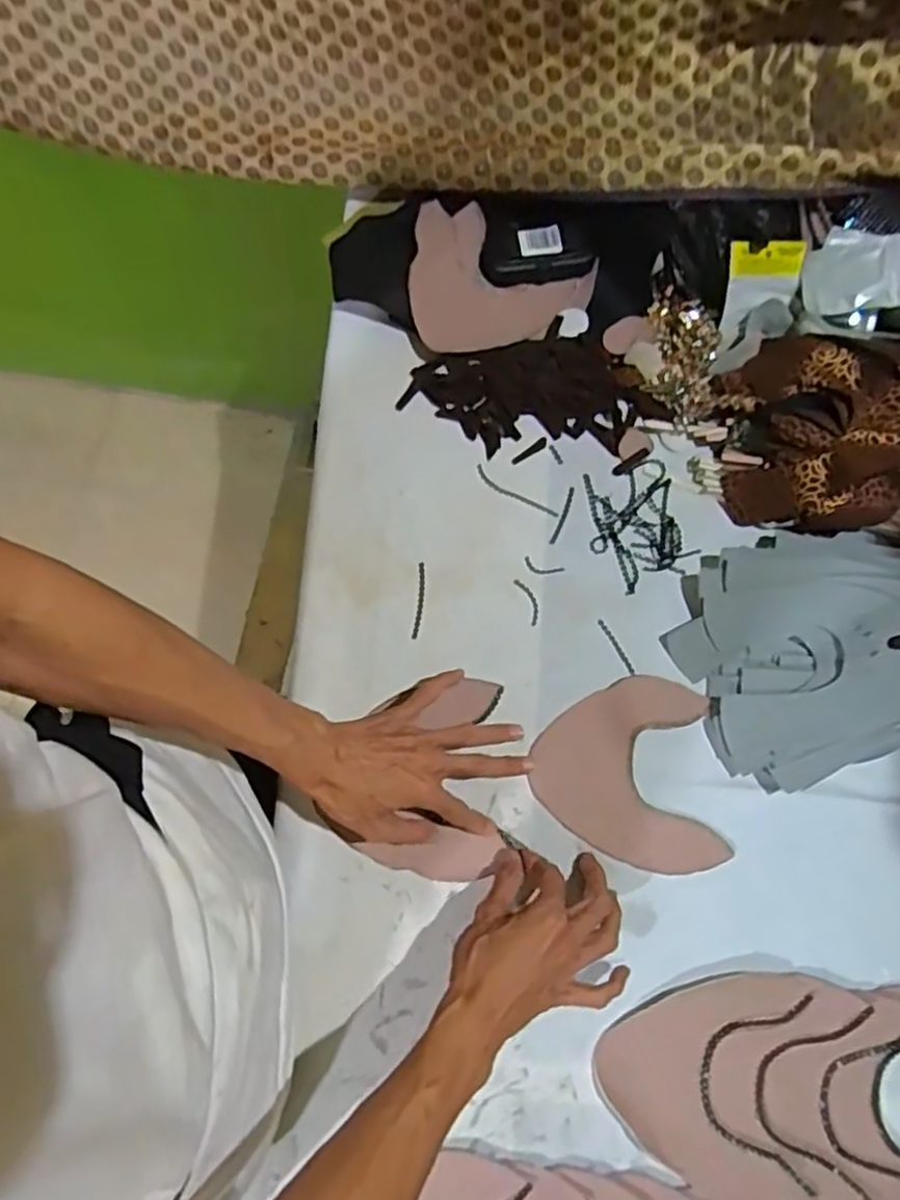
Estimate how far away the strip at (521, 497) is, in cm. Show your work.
Edges: (476, 466), (557, 518)
True size ≈ 9.1 cm
Size in the image = sqrt((557 - 476)^2 + (518 - 466)^2) = 96 px
Focal length ≈ 710 px
Depth = focal length * true size / size in the image = 710 * 9.1 / 96 = 67.3 cm
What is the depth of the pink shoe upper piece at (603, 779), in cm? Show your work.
Edges: (532, 745), (732, 856)
True size ≈ 19.6 cm
Size in the image = sqrt((732 - 532)^2 + (856 - 745)^2) = 229 px
Depth = focal length * true size / size in the image = 710 * 19.6 / 229 = 60.8 cm
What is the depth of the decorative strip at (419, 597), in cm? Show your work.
Edges: (423, 562), (415, 640)
True size ≈ 7.1 cm
Size in the image = sqrt((423 - 415)^2 + (640 - 562)^2) = 78 px
Depth = focal length * true size / size in the image = 710 * 7.1 / 78 = 64.6 cm
